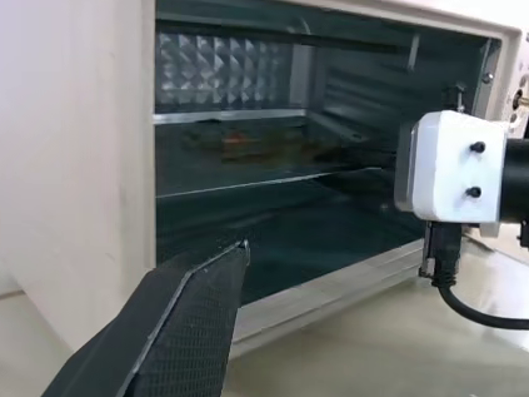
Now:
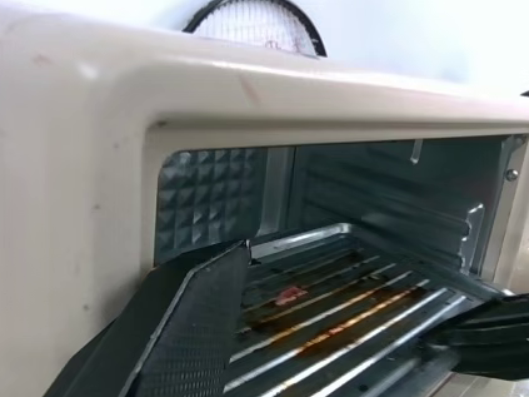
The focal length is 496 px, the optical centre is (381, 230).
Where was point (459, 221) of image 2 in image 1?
hidden
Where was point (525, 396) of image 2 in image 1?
[509, 289]
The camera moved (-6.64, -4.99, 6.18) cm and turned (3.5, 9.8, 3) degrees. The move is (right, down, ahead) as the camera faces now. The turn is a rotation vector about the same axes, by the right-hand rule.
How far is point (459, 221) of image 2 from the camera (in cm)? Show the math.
In image 1: hidden, so can't triangulate
Estimated depth ≈ 35.7 cm
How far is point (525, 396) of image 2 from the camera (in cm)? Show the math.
In image 1: (509, 289)
Lens distortion: small
Without the rotation = (509, 289) rotated by (-3.5, -9.8, -3) degrees = (426, 313)
Disparity in x = 426 - 525 = -99 px
Pixels from centre = 426 - 381 = 45 px
Depth = (focal length · move right - pixels from centre · move ahead) / disparity = (496 · (-6.64) - 45 · 6.18) / (-99) = (-3293.44 - 278.1) / (-99) = -3571.54 / (-99) = 36.1 cm
